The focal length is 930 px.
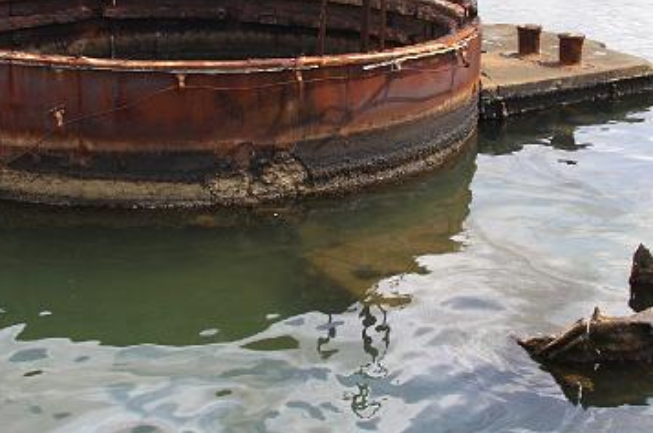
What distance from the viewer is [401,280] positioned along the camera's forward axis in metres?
10.5

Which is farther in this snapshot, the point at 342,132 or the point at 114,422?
the point at 342,132

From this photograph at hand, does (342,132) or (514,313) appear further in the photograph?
(342,132)

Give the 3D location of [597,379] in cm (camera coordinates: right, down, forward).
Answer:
(245, 146, 856)

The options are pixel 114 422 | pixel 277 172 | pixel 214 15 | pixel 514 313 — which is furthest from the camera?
pixel 214 15

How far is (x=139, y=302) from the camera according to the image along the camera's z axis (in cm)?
980

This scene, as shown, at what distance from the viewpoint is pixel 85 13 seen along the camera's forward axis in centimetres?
1779

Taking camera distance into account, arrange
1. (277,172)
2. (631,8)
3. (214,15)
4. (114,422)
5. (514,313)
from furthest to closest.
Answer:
(631,8) > (214,15) > (277,172) > (514,313) > (114,422)

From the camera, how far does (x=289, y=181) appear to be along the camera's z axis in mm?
11913

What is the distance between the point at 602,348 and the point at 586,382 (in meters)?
0.35

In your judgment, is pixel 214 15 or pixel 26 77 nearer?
pixel 26 77

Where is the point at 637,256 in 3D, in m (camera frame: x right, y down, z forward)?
(3.25, 0.41, 9.80)

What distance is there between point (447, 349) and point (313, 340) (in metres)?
1.28

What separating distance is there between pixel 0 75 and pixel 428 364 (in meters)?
6.27

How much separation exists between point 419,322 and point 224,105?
146 inches

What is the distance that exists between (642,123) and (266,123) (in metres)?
8.82

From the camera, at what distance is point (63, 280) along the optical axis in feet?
33.5

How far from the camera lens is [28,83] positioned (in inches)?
436

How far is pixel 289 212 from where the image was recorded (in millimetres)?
11813

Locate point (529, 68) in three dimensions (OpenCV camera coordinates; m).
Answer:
(4.00, -2.92, 18.13)

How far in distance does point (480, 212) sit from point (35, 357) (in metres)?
6.39

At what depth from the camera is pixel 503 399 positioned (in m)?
8.16

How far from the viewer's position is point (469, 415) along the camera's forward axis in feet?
26.0
